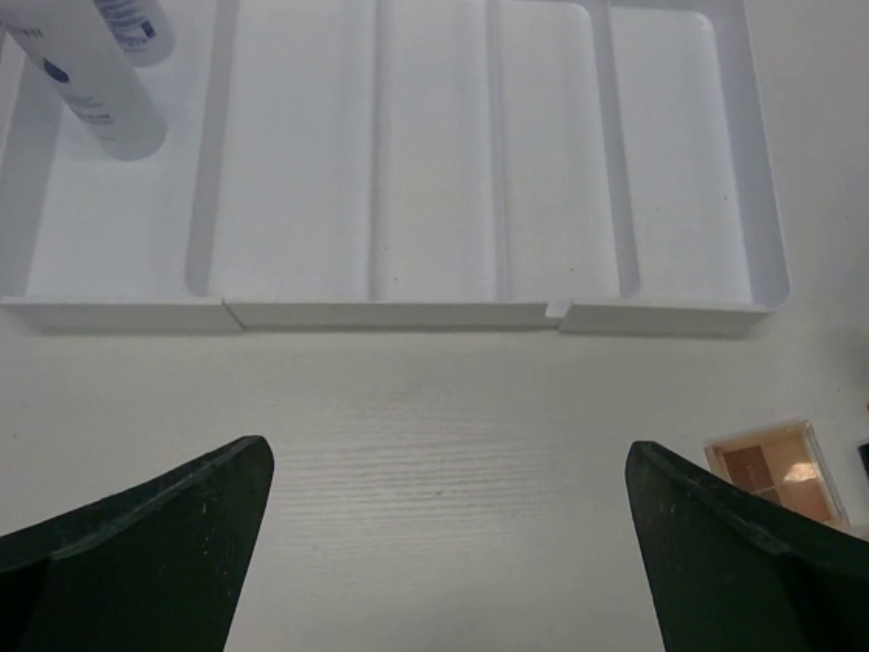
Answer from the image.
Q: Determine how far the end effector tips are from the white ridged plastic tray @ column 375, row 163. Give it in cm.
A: 30.0
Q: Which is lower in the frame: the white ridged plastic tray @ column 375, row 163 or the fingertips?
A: the fingertips
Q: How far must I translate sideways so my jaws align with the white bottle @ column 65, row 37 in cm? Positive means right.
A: -20.0
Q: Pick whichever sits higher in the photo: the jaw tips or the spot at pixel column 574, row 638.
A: the jaw tips
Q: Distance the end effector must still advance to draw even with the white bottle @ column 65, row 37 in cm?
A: 24.3
